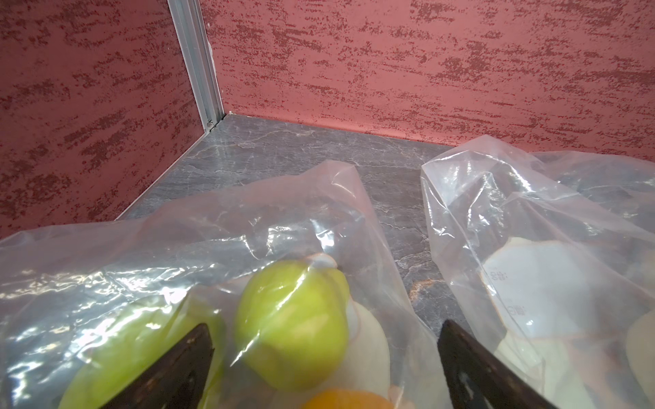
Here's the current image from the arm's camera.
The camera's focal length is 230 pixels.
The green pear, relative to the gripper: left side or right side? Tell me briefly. Left, no doubt.
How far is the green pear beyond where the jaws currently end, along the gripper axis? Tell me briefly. 0.023 meters along the approach axis.
